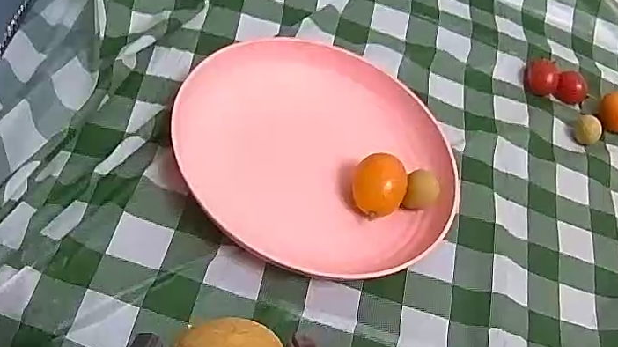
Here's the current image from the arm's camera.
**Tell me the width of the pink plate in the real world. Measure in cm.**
The width across the pink plate works out to 19.8 cm.

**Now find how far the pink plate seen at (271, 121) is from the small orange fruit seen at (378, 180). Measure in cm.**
A straight line from the small orange fruit seen at (378, 180) to the pink plate seen at (271, 121) would be 8.9 cm long.

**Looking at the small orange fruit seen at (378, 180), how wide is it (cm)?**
The real-world width of the small orange fruit seen at (378, 180) is close to 3.6 cm.

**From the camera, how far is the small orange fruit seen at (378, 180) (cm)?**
The camera is separated from the small orange fruit seen at (378, 180) by 41.0 cm.

